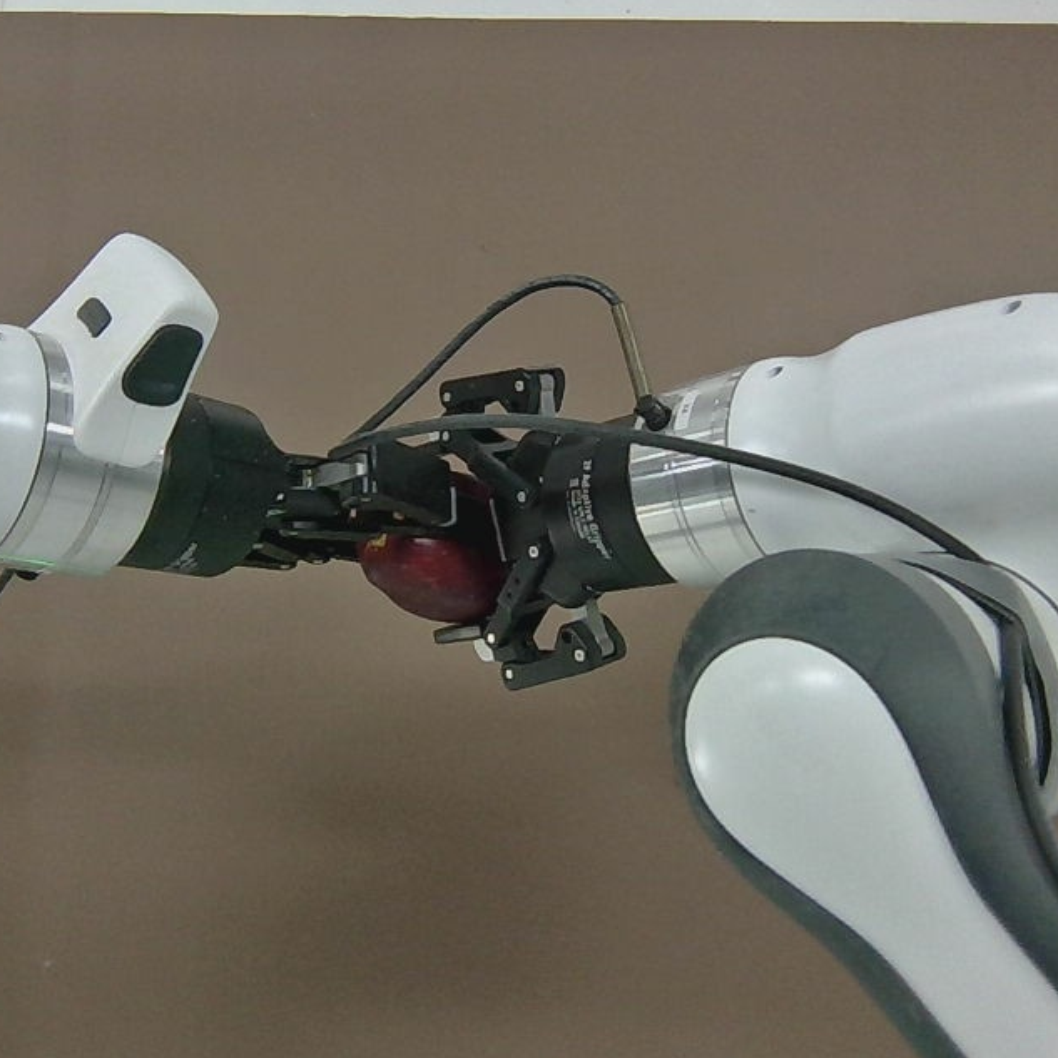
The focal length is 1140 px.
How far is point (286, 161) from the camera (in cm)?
91.4
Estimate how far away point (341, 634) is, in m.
0.86
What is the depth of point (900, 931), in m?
0.30
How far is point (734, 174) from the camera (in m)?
0.92
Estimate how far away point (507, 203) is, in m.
0.91
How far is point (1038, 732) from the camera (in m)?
0.33
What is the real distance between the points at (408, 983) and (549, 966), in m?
0.10
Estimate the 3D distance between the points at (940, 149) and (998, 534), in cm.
64.8
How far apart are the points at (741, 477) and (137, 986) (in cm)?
64.6
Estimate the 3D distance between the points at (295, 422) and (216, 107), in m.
0.27
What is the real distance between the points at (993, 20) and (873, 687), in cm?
82.5
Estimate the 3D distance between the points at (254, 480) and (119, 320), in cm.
8.7
